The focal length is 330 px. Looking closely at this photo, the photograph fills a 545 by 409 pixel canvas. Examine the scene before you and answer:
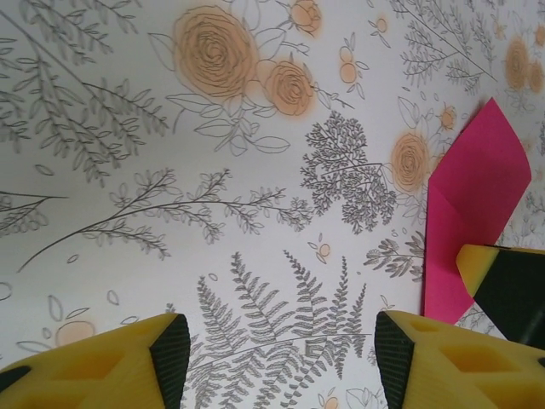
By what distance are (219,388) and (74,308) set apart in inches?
3.14

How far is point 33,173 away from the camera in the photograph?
11.5cm

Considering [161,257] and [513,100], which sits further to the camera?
[513,100]

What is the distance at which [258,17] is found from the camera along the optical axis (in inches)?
6.16

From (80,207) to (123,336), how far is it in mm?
69

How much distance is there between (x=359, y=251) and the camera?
207 millimetres

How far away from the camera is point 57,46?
11.6 centimetres

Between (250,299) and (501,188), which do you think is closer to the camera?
(250,299)

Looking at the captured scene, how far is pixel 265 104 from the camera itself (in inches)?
6.40

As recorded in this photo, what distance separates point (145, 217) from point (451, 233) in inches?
8.91

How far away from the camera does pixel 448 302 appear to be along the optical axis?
0.858ft

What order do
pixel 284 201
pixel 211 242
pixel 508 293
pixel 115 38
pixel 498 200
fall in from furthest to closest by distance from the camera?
1. pixel 498 200
2. pixel 508 293
3. pixel 284 201
4. pixel 211 242
5. pixel 115 38

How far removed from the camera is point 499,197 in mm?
294

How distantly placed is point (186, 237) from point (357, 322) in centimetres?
12.8

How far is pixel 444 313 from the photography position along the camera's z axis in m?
0.26

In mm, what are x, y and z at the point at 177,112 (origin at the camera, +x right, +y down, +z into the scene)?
(-42, -39, 140)

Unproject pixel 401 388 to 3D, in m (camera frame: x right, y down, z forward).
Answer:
(0.029, 0.042, 0.076)

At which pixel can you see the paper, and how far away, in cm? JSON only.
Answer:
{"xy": [473, 196], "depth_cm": 27.1}
